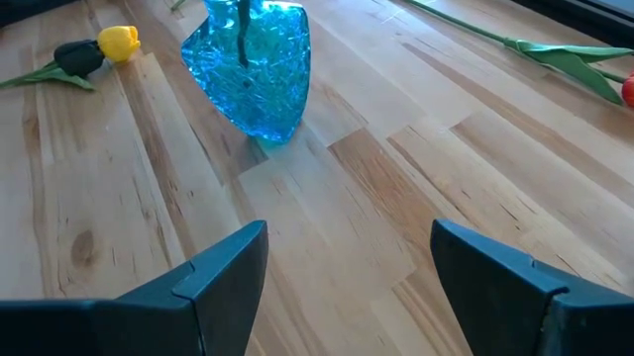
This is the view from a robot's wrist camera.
Is the dark bud near [79, 58] on the right-hand or left-hand side of the blue vase near [253, 63] in this picture?
left

When the dark bud near [79, 58] is moved over to the blue vase near [253, 63], does it end up farther from the camera or closer to it?
closer

